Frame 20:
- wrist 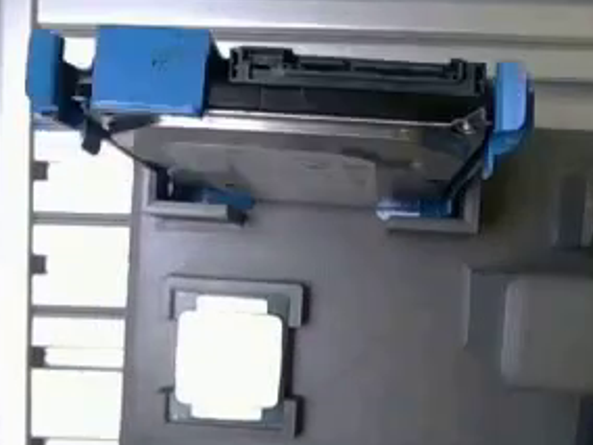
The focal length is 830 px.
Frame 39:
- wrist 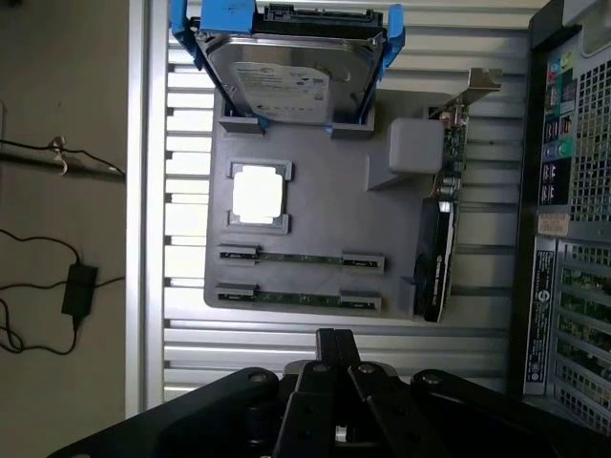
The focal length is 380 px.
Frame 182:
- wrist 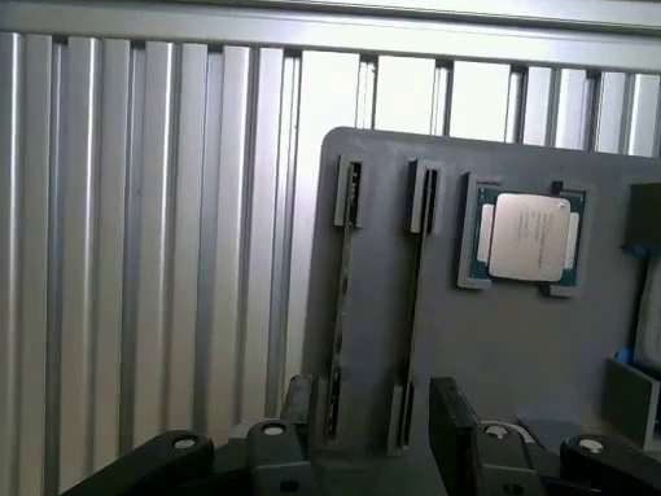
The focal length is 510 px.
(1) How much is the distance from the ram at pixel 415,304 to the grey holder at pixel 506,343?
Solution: About 5.4 cm apart.
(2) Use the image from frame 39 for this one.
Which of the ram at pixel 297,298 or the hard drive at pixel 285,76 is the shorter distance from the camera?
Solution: The hard drive.
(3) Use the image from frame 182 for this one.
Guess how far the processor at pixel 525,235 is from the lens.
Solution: About 25.0 cm.
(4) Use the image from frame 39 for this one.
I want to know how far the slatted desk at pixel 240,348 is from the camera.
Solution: Roughly 35.8 cm from the viewpoint.
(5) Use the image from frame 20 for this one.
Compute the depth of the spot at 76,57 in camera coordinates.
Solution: The depth is 36.7 cm.
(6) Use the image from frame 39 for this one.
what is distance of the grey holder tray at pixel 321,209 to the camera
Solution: Roughly 33.9 cm.
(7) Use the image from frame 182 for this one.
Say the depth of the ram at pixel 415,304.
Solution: The ram at pixel 415,304 sits about 26.1 cm away.
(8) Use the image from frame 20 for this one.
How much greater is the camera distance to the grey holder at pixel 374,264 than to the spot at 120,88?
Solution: 14.4 cm behind.
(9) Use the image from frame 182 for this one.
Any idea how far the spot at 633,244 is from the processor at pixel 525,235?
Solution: My estimate is 5.8 cm.
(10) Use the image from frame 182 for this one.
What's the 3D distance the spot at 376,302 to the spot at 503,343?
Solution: It's about 7.1 cm.
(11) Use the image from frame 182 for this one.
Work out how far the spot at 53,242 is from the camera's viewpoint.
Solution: That's 27.3 cm.
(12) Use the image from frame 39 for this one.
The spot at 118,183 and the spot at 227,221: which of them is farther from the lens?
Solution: The spot at 118,183 is the farther one.
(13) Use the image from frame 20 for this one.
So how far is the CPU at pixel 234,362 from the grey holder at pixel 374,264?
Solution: I get 7.0 cm.
